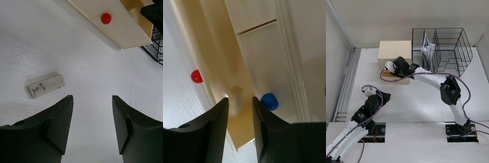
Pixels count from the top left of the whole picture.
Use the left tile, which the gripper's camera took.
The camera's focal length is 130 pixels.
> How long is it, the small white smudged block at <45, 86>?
0.056 metres.
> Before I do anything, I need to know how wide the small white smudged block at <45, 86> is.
0.021 metres.
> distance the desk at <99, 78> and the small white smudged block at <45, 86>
0.124 metres.
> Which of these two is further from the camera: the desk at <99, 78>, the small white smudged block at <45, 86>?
The desk.
